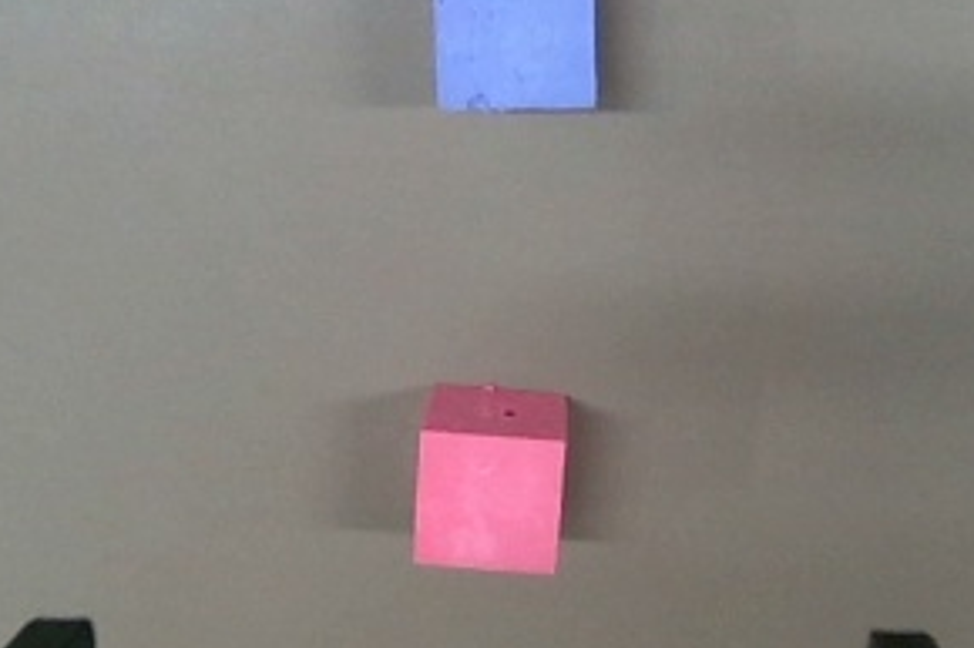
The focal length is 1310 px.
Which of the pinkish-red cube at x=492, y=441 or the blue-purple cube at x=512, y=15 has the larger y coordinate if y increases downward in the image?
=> the pinkish-red cube
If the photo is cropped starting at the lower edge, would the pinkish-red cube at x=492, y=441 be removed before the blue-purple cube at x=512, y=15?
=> yes
